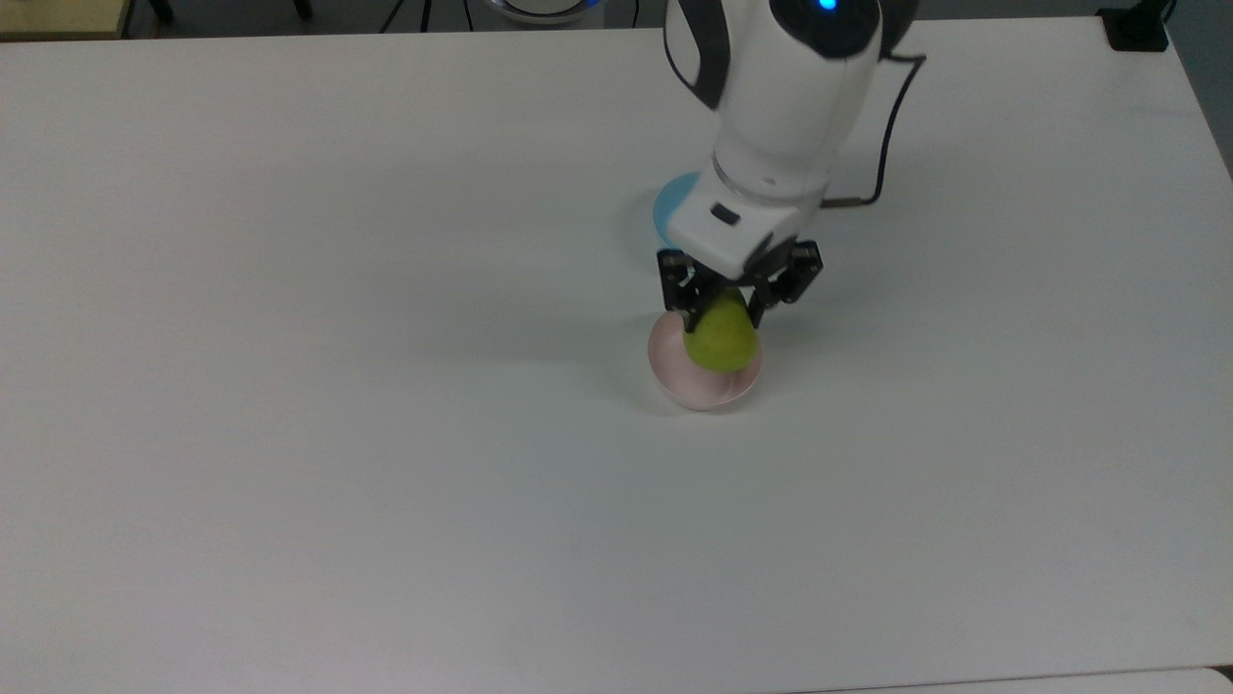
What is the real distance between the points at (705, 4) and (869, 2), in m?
0.107
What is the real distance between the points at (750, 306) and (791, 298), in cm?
4.9
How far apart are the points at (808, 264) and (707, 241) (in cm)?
16.2
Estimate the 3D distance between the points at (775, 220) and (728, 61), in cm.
11.2
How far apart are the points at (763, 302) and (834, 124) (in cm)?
25.0
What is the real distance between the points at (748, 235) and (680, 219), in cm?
4.9
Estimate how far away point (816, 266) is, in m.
0.722
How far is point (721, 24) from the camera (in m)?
0.549
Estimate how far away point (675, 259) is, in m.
0.712
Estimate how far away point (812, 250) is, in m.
0.728
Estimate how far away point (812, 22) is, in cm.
49.1
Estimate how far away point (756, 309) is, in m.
0.780
